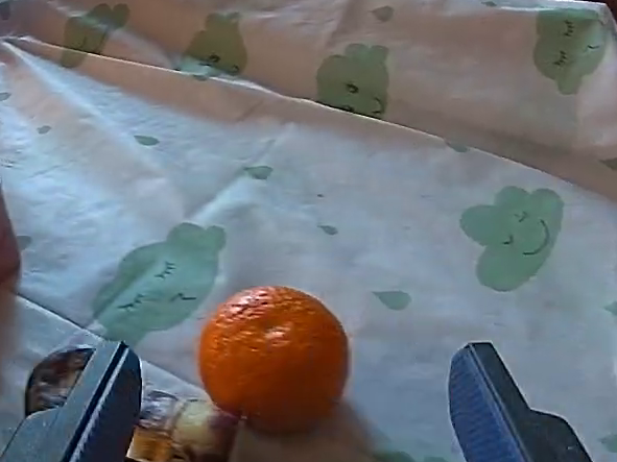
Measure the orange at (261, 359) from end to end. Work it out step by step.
Actual size: about 4.4 cm
Edge pixels: (198, 359), (348, 359)
Size in the image = 348 - 198 = 150 px
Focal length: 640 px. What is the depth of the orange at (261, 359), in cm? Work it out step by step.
Depth = focal length * actual size / size in the image = 640 * 4.4 / 150 = 18.8 cm
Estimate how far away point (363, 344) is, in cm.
22.0
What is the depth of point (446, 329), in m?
0.23
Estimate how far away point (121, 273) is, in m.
0.25
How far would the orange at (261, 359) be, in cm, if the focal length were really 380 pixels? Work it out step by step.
Depth = focal length * actual size / size in the image = 380 * 4.4 / 150 = 11.1 cm
